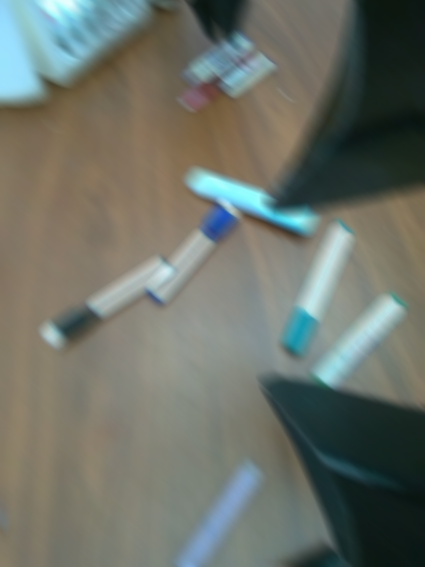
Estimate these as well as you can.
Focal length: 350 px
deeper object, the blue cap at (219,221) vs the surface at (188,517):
blue cap at (219,221)
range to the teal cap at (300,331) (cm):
25.3
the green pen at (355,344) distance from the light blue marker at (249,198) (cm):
15.0
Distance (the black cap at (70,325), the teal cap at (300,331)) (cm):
17.4
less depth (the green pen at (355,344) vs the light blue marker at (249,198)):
green pen
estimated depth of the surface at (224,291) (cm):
28.4
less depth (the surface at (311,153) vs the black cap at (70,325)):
surface at (311,153)
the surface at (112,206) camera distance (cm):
33.2
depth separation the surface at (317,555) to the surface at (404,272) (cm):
8.6
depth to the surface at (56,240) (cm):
31.6
